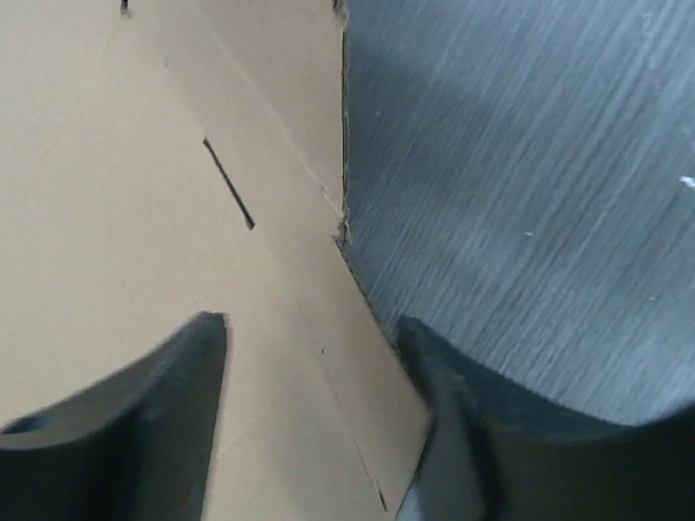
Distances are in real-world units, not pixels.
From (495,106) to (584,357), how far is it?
10.1 cm

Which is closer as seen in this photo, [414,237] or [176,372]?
[176,372]

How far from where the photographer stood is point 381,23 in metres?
0.235

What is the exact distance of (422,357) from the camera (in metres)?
0.115

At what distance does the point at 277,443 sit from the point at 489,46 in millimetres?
197

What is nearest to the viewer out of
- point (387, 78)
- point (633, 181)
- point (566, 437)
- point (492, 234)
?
point (566, 437)

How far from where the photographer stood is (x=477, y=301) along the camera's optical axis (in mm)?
210

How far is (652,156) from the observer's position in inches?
7.32

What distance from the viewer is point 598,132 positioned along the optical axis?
194 millimetres

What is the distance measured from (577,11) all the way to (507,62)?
0.095ft

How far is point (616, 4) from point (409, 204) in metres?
0.103

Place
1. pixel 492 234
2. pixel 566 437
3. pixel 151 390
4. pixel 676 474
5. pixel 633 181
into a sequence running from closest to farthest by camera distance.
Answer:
pixel 676 474
pixel 566 437
pixel 151 390
pixel 633 181
pixel 492 234

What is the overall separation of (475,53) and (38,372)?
0.324m

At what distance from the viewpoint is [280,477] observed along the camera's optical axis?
0.808ft

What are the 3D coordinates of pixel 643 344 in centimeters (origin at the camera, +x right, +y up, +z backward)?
(10.1, -2.9, -18.4)

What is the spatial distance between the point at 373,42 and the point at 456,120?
0.056m

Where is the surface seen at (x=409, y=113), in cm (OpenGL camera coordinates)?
(2.6, 6.3, -22.7)

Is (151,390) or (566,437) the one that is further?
(151,390)

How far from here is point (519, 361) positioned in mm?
201

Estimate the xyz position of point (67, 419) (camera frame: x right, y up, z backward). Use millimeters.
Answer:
(-41, -23, -75)

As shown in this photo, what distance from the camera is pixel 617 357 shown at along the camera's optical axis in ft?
0.614

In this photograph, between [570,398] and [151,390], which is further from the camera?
[570,398]

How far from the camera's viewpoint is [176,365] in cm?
10.2
